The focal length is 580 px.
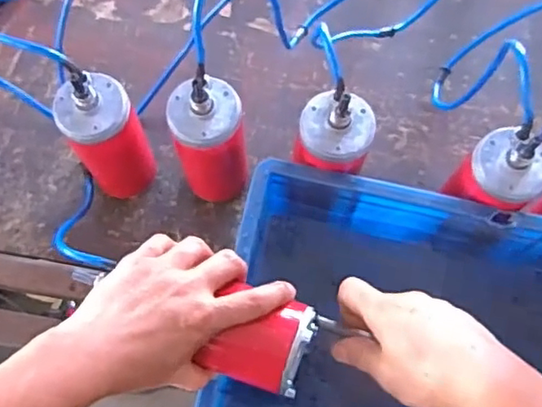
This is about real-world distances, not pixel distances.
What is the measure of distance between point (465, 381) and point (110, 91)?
16.51 inches

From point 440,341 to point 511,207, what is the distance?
0.782 feet

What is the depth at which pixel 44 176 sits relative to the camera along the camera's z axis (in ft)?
2.384

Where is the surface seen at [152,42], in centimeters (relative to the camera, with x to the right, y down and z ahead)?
(-16.3, -21.7, 80.4)

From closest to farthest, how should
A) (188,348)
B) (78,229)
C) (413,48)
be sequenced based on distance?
(188,348), (78,229), (413,48)

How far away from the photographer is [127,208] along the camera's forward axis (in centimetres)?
73.0

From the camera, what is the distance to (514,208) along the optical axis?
57.7 cm

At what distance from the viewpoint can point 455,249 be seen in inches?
24.89

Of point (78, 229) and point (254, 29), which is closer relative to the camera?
point (78, 229)

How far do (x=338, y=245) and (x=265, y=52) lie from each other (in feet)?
0.994

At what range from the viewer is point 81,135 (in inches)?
22.06

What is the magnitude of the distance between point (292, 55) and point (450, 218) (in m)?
0.338

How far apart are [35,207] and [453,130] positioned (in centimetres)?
54.7

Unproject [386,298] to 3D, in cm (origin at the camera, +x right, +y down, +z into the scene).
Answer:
(8.7, 7.3, 43.7)

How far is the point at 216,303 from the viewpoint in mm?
437

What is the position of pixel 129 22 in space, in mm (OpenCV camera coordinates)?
(-192, -244, 801)

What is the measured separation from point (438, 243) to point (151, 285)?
336 millimetres

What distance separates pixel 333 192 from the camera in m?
0.585

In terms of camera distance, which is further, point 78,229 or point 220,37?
point 220,37

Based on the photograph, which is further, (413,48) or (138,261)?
(413,48)

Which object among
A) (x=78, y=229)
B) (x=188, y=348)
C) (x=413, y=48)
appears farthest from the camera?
(x=413, y=48)

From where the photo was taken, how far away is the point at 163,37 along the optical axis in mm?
816

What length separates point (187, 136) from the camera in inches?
22.28
